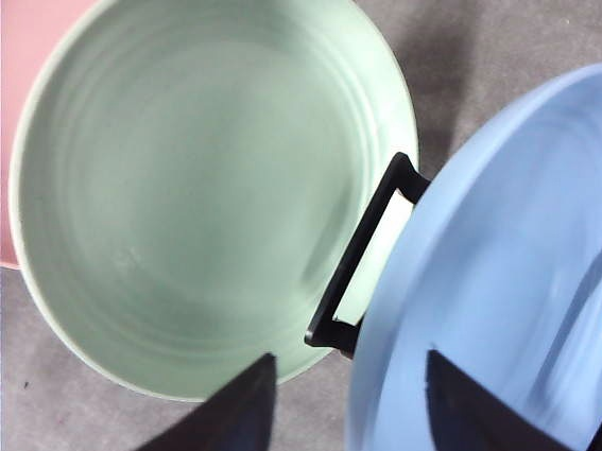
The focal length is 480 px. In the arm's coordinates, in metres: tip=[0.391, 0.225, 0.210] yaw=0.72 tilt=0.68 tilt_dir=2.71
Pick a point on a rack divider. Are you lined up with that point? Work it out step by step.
Rack divider: pixel (353, 254)
Where the gripper would land if lowered straight down: (352, 368)
Gap right in the image ≈ -0.029 m
Gap up in the image ≈ 0.053 m
Image right, in the arm's axes = (cos(yaw), sin(yaw)) = (cos(0.72), sin(0.72)) = (0.752, 0.659)
Image up, in the arm's axes = (-sin(yaw), cos(yaw)) = (-0.659, 0.752)
Move = gap right · image right + gap up · image up = -0.029 · (0.752, 0.659) + 0.053 · (-0.659, 0.752) = (-0.057, 0.021) m
Target = tip + move = (0.391, 0.225) + (-0.057, 0.021) = (0.334, 0.246) m
Distance to move = √((-0.057)² + 0.021²) = 0.061 m
Lined up (within 0.02 m)? 0.061 ≥ 0.02, so no
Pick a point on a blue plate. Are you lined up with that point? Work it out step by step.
Blue plate: pixel (531, 277)
Where the gripper would land if lowered straight down: (352, 368)
Gap right in the image ≈ 0.051 m
Gap up in the image ≈ 0.039 m
Image right, in the arm's axes = (cos(yaw), sin(yaw)) = (cos(0.72), sin(0.72)) = (0.752, 0.659)
Image up, in the arm's axes = (-sin(yaw), cos(yaw)) = (-0.659, 0.752)
Move = gap right · image right + gap up · image up = 0.051 · (0.752, 0.659) + 0.039 · (-0.659, 0.752) = (0.013, 0.063) m
Target = tip + move = (0.391, 0.225) + (0.013, 0.063) = (0.404, 0.288) m
Distance to move = √(0.013² + 0.063²) = 0.064 m
Lined up (within 0.02 m)? 0.064 ≥ 0.02, so no
